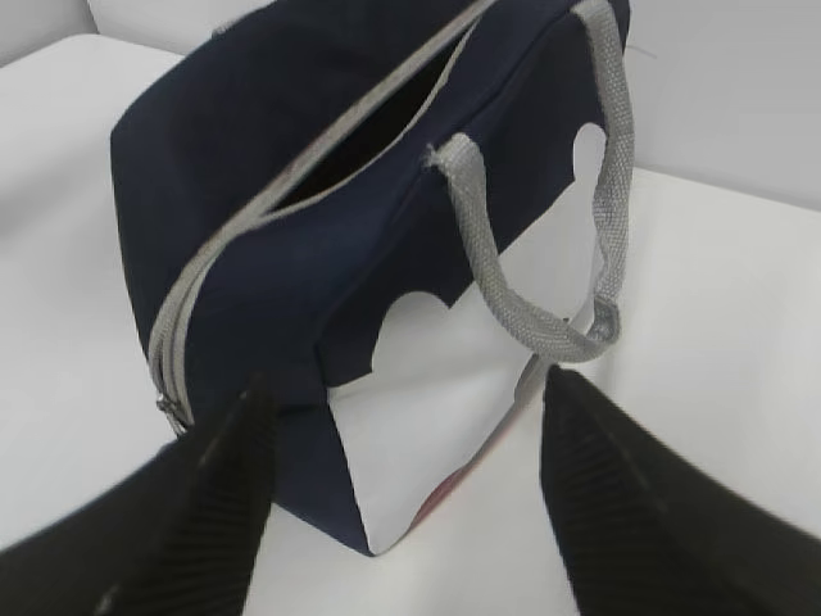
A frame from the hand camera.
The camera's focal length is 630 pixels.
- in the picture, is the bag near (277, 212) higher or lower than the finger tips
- In the picture, the bag near (277, 212) appears higher than the finger tips.
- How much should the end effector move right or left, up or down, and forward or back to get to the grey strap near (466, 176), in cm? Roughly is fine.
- 2 cm right, 2 cm up and 9 cm forward to get there.
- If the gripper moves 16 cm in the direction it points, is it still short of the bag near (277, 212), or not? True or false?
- False.
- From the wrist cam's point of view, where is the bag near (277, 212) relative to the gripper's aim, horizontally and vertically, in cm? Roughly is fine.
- Move 4 cm left and 1 cm up to align with the bag near (277, 212).
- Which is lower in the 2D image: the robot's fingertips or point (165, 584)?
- In the 2D image, point (165, 584) appears lower than the robot's fingertips.
